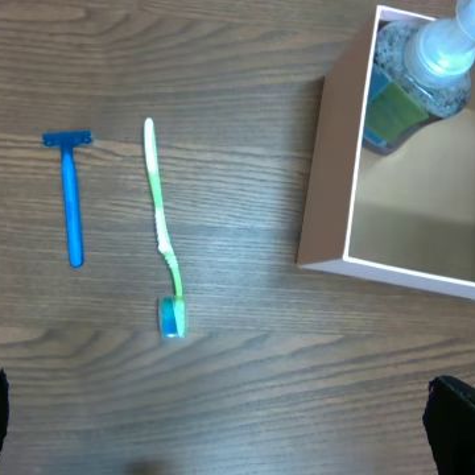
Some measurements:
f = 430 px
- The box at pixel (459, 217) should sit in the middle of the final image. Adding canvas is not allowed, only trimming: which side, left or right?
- left
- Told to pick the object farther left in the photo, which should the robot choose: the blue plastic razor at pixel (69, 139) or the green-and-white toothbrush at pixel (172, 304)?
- the blue plastic razor
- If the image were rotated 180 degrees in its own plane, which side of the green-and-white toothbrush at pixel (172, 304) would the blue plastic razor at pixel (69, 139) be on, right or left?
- right
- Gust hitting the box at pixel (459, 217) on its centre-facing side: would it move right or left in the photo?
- right
